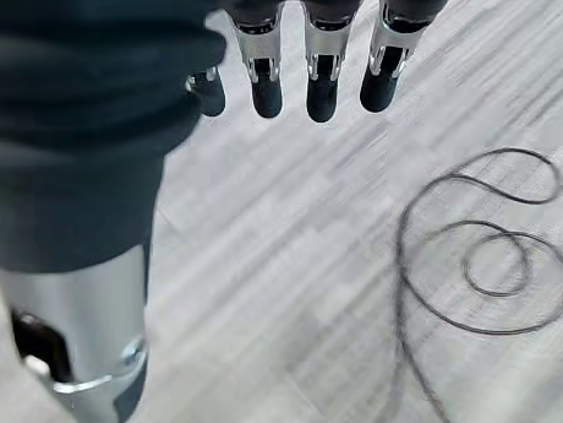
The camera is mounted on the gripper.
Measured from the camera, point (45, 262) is 62 mm away.
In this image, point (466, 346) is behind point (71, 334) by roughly 497 mm.
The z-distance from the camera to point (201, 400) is 620 mm.
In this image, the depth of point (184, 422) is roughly 615 mm.
